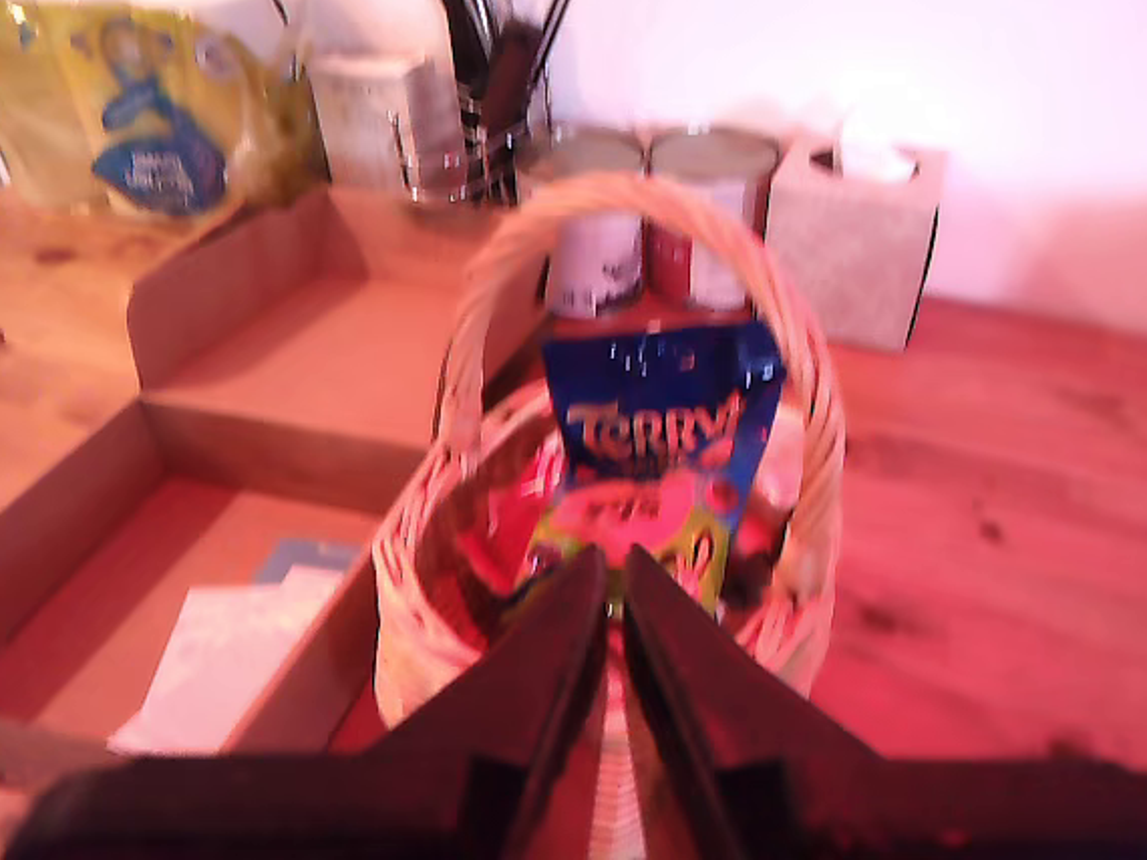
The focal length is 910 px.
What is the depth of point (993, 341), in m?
0.677
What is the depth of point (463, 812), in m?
0.054
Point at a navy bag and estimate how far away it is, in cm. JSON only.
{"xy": [667, 440], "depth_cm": 39.0}
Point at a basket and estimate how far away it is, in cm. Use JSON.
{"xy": [415, 641], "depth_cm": 31.6}
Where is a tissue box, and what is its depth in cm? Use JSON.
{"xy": [858, 246], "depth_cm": 63.3}
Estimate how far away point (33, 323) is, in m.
0.734
